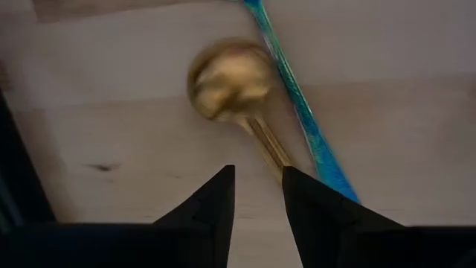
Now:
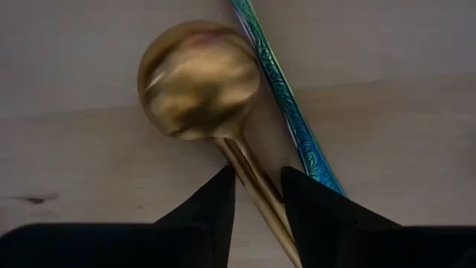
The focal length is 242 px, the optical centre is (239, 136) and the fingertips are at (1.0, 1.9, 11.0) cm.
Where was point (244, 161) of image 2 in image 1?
[261, 132]
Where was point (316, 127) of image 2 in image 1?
[320, 114]
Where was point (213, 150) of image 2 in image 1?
[239, 129]
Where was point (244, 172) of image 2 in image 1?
[261, 142]
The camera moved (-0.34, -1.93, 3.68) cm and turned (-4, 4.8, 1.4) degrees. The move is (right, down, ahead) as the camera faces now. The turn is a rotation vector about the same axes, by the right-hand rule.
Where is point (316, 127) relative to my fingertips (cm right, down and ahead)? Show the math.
In image 1: (320, 114)
Lens distortion: small
Without the rotation = (320, 114) rotated by (4, -4.8, -1.4) degrees = (298, 96)
Shift in y = 96 - 127 = -31 px
Pixels from centre = 96 - 136 = -40 px
Depth = (focal length · move down - pixels from centre · move ahead) / shift = (242 · (-1.93) - (-40) · 3.68) / (-31) = (-467.06 - (-147.2)) / (-31) = -319.86 / (-31) = 10.3 cm
Right of the camera = (x - centre x) · depth / focal length = (316 - 239) · 10.3 / 242 = 3.3 cm
Down from the camera = (y - centre y) · depth / focal length = (127 - 136) · 10.3 / 242 = -0.4 cm
Offset = (right, down, depth) - fingertips = (3.3, -0.4, 10.3) - (1.0, 1.9, 11.0) = (2.3, -2.3, -0.7) cm
Would closing now pinch that exact spot? no
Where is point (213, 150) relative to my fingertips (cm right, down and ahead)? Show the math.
In image 1: (239, 129)
Lens distortion: small
Without the rotation = (239, 129) rotated by (4, -4.8, -1.4) degrees = (218, 112)
Shift in y = 112 - 150 = -38 px
Pixels from centre = 112 - 136 = -24 px
Depth = (focal length · move down - pixels from centre · move ahead) / shift = (242 · (-1.93) - (-24) · 3.68) / (-38) = (-467.06 - (-88.32)) / (-38) = -378.74 / (-38) = 10.0 cm
Right of the camera = (x - centre x) · depth / focal length = (213 - 239) · 10.0 / 242 = -1.1 cm
Down from the camera = (y - centre y) · depth / focal length = (150 - 136) · 10.0 / 242 = 0.6 cm
Offset = (right, down, depth) - fingertips = (-1.1, 0.6, 10.0) - (1.0, 1.9, 11.0) = (-2.1, -1.3, -1.0) cm
Would closing now pinch that exact spot? maybe
